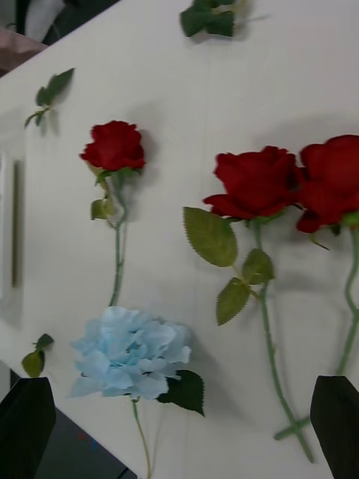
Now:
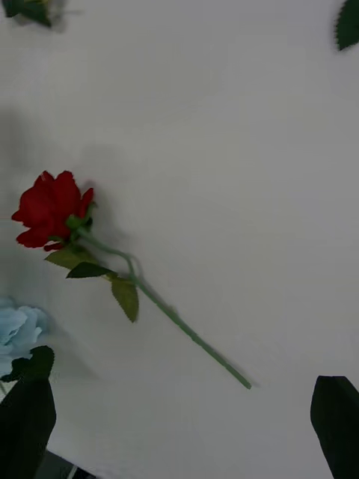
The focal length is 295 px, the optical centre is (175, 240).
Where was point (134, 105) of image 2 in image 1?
[332, 94]
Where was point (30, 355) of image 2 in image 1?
[178, 377]
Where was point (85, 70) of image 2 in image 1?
[269, 70]
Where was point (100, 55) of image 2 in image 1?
[290, 51]
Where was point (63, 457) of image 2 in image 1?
out of view
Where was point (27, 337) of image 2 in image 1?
[177, 355]
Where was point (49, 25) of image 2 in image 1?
[231, 36]
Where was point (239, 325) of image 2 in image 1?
out of view
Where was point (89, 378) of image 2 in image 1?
[237, 417]
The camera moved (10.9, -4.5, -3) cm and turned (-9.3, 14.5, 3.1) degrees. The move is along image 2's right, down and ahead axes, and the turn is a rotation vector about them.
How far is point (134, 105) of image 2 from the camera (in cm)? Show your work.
Same point in image 1: (332, 94)
Lens distortion: small
Without the rotation = (332, 94) rotated by (9.3, -14.5, -3.1) degrees = (247, 40)
Shift in x = 247 - 134 = 113 px
Pixels from centre = 247 - 175 = 72 px
Depth = (focal length * move right - pixels from centre * move ahead) / shift = (295 * 10.9 - 72 * (-3)) / 113 = (3215.5 - (-216)) / 113 = 3431.5 / 113 = 30.4 cm
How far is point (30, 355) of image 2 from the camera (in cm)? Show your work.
Same point in image 1: (178, 377)
Lens distortion: small
Without the rotation = (178, 377) rotated by (9.3, -14.5, -3.1) degrees = (110, 327)
Shift in x = 110 - 30 = 80 px
Pixels from centre = 110 - 175 = -65 px
Depth = (focal length * move right - pixels from centre * move ahead) / shift = (295 * 10.9 - (-65) * (-3)) / 80 = (3215.5 - 195) / 80 = 3020.5 / 80 = 37.8 cm
